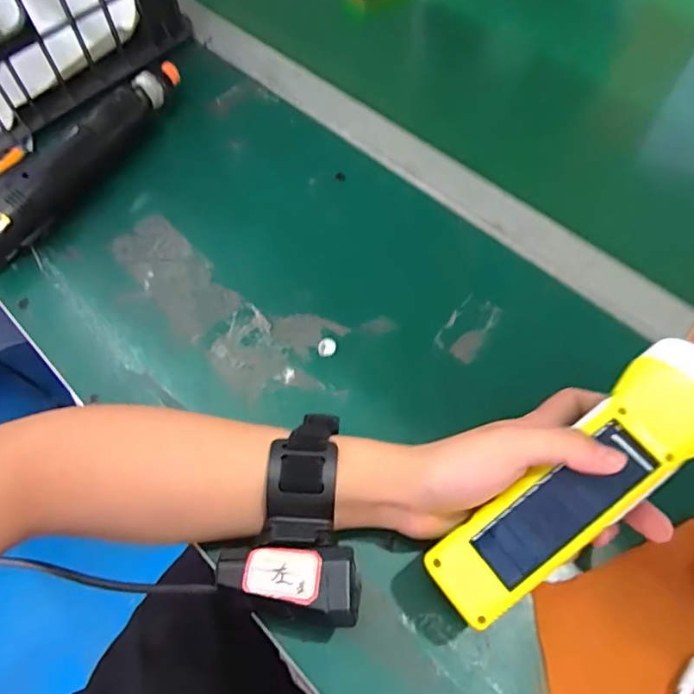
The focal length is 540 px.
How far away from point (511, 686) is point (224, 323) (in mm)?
276

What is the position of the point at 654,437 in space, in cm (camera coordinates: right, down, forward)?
(14.6, 4.3, 26.3)

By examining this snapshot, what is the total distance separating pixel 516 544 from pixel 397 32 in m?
1.03

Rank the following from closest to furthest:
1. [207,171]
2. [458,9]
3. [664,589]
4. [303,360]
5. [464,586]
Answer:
1. [464,586]
2. [664,589]
3. [303,360]
4. [207,171]
5. [458,9]

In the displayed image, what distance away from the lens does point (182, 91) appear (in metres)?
0.50

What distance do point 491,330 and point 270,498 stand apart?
7.72 inches

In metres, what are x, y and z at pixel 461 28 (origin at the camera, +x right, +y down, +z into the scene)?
(0.208, -0.577, 0.976)

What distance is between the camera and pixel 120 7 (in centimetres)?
47.0

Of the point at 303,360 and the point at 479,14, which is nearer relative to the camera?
the point at 303,360

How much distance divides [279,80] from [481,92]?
0.71 m

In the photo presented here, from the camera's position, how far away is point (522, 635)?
29.3 centimetres

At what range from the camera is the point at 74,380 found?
1.236 feet

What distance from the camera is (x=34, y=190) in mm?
411

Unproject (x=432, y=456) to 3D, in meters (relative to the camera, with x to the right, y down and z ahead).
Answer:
(0.043, 0.055, 0.279)

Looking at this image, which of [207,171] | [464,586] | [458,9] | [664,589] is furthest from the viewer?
[458,9]

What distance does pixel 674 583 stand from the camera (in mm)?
299

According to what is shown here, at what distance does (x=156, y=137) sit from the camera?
476 mm

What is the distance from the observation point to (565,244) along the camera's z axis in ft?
1.35

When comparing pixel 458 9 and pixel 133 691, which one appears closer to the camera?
pixel 133 691

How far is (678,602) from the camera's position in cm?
29.5

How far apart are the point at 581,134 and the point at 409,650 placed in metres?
1.09

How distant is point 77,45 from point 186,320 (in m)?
0.29

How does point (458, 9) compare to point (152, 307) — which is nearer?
point (152, 307)
